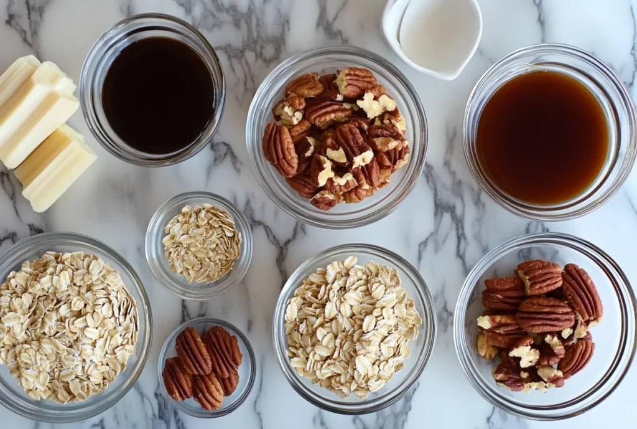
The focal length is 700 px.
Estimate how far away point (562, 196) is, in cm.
44.3
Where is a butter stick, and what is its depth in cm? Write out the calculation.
Location: (54, 167)
Endpoints: (27, 198), (81, 134)
Span in pixels = sqrt((81 - 27)^2 + (198 - 134)^2) = 84 px
True span ≈ 5.2 cm
Depth = focal length * true span / span in pixels = 700 * 5.2 / 84 = 43.3 cm
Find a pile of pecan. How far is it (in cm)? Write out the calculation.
Location: (336, 136)
Endpoints: (263, 149), (404, 125)
Span in pixels = sqrt((404 - 263)^2 + (149 - 125)^2) = 143 px
True span ≈ 8.5 cm
Depth = focal length * true span / span in pixels = 700 * 8.5 / 143 = 41.6 cm
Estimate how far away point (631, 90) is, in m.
0.453
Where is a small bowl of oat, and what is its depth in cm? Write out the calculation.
Location: (354, 328)
Endpoints: (326, 408), (382, 248)
Span in pixels = sqrt((382 - 326)^2 + (408 - 248)^2) = 170 px
True span ≈ 10.3 cm
Depth = focal length * true span / span in pixels = 700 * 10.3 / 170 = 42.4 cm
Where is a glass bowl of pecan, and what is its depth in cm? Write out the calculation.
Location: (336, 136)
Endpoints: (295, 55), (378, 218)
Span in pixels = sqrt((378 - 295)^2 + (218 - 55)^2) = 183 px
True span ≈ 11.0 cm
Depth = focal length * true span / span in pixels = 700 * 11.0 / 183 = 42.1 cm
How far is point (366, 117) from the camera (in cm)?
42.3
